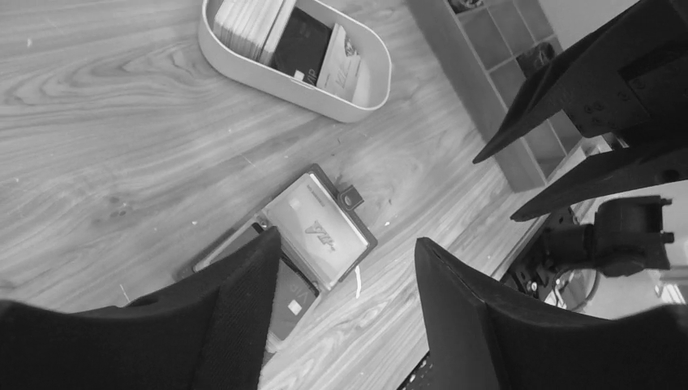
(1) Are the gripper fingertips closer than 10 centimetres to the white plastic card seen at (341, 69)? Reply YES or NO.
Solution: NO
